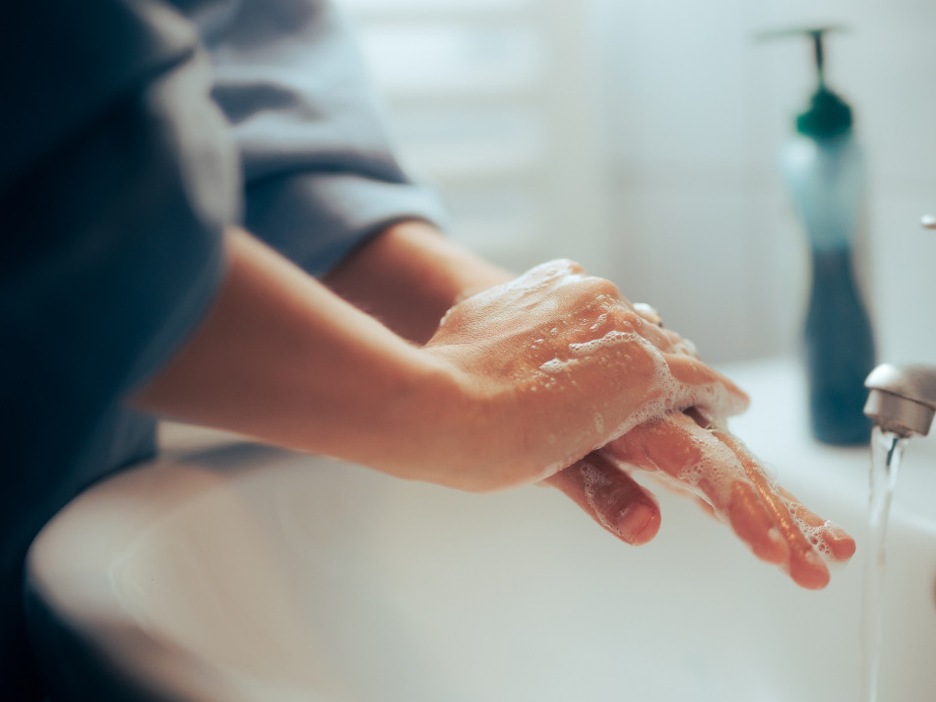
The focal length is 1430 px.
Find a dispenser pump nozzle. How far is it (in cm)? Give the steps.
Pixel: (822, 97)
Edges: (800, 29), (831, 137)
Size in pixels = sqrt((831 - 800)^2 + (137 - 29)^2) = 112 px
Physical size: about 5.6 cm
Depth = focal length * physical size / size in pixels = 1430 * 5.6 / 112 = 71.5 cm
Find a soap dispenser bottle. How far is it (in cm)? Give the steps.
Pixel: (831, 254)
Edges: (816, 27), (842, 442)
Size in pixels = sqrt((842 - 816)^2 + (442 - 27)^2) = 416 px
Physical size: about 20.9 cm
Depth = focal length * physical size / size in pixels = 1430 * 20.9 / 416 = 71.8 cm
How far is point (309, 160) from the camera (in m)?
0.70
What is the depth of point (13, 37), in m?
0.42
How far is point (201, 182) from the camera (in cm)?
43.6
